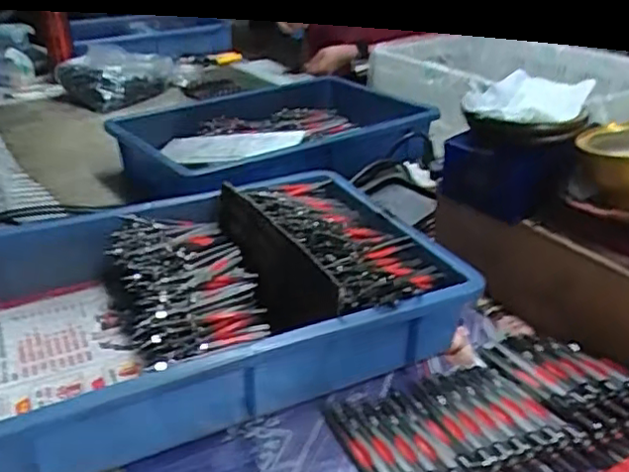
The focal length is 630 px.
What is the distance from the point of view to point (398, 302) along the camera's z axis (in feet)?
1.632

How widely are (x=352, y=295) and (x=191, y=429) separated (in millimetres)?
161

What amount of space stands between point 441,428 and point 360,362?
0.082m

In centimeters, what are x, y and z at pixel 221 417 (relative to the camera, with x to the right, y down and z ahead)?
(-7.0, 13.7, 47.2)

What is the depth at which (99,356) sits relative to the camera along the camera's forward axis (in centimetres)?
55.9

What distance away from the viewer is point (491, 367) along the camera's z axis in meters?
0.545

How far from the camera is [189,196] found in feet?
2.264

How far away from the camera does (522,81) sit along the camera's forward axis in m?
0.648

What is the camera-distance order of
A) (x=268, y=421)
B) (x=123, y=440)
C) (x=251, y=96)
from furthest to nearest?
(x=251, y=96) > (x=268, y=421) > (x=123, y=440)

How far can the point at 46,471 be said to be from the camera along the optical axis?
1.327 ft

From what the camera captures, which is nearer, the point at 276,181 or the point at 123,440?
the point at 123,440

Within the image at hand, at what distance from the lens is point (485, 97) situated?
63.5cm

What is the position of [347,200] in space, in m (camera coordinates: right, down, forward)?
(0.038, -0.041, 0.722)

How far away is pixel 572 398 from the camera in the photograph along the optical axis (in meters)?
0.493

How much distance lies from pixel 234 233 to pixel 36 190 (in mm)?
386

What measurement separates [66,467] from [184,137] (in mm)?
703

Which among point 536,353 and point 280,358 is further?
point 536,353

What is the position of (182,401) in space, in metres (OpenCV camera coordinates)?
(-0.092, 0.116, 0.441)

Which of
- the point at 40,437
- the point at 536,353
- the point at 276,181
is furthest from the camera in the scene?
the point at 276,181

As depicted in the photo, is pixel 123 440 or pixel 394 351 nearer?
pixel 123 440

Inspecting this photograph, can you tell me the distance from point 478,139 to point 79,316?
16.82 inches

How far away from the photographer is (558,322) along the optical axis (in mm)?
590

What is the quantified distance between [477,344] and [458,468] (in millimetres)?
162
